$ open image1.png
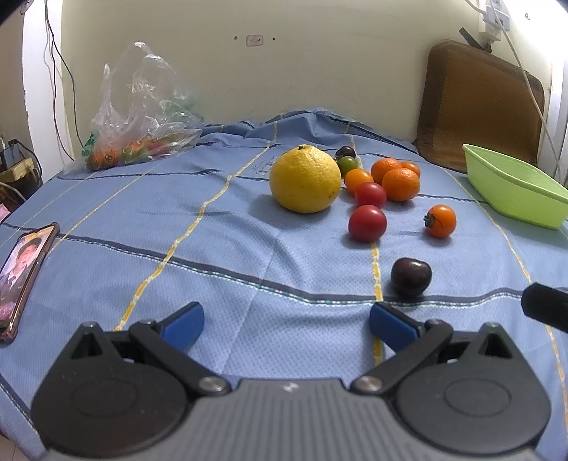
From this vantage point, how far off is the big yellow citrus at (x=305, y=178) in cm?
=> Approx. 21.8 centimetres
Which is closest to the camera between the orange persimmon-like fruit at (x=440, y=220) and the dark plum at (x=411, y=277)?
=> The dark plum
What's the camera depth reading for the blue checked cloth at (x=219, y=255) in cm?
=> Approx. 19.5 centimetres
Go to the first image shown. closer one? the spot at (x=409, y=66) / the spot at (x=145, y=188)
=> The spot at (x=145, y=188)
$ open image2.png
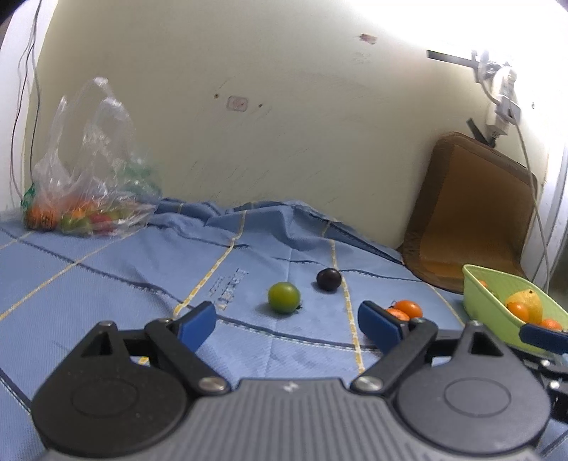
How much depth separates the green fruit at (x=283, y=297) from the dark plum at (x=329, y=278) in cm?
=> Approx. 6.3 centimetres
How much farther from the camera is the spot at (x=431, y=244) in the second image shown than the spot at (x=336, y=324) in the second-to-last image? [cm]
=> 33.0 centimetres
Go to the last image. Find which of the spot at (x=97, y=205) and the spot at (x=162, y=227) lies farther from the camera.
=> The spot at (x=162, y=227)
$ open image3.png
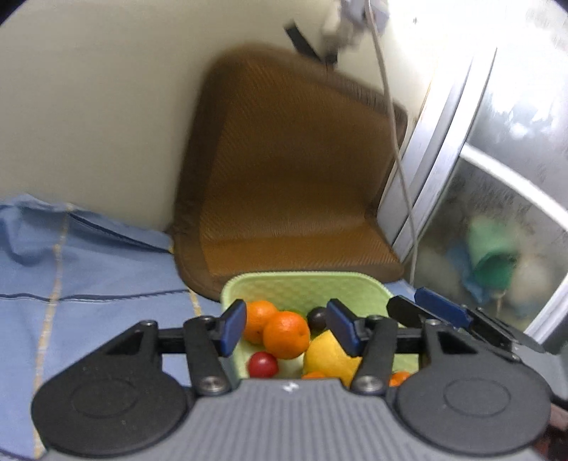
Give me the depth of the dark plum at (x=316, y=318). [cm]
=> Approx. 24.9 centimetres
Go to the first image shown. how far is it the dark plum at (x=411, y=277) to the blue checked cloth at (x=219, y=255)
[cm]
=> Approx. 13.7 centimetres
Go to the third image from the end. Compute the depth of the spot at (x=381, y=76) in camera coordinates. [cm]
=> Approx. 44.0 centimetres
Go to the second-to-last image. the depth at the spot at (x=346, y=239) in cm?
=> Approx. 46.6 centimetres
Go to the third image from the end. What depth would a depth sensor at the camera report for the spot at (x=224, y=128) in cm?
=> Approx. 51.2 centimetres
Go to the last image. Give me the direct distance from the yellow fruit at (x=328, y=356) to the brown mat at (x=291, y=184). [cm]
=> Approx. 26.1 centimetres
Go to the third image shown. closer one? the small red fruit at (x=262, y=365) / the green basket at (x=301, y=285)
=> The small red fruit
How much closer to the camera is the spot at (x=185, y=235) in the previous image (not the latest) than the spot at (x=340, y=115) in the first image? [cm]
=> 11.5 centimetres
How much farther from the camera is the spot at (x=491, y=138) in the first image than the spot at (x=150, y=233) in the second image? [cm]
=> 9.7 centimetres
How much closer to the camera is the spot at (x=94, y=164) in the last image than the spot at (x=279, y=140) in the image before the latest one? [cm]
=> 18.4 centimetres
